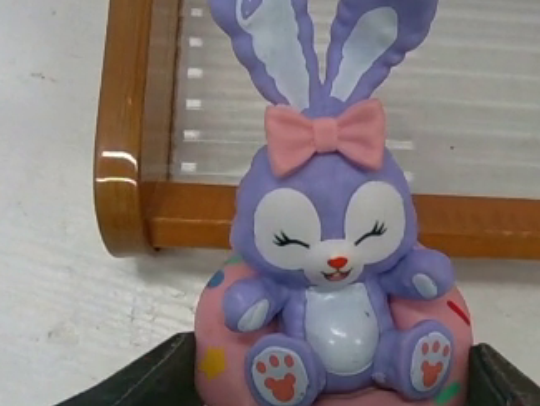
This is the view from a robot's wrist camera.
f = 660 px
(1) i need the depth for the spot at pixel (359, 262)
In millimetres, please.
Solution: Depth: 120 mm.
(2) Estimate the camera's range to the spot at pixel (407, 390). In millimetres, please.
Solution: About 119 mm.
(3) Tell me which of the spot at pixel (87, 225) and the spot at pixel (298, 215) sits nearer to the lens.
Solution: That would be the spot at pixel (298, 215).
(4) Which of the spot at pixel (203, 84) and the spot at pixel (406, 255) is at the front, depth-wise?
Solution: The spot at pixel (406, 255), by the look of it.
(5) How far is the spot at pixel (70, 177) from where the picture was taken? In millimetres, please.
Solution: About 204 mm.
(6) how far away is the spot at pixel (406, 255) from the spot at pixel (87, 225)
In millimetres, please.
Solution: Close to 108 mm.
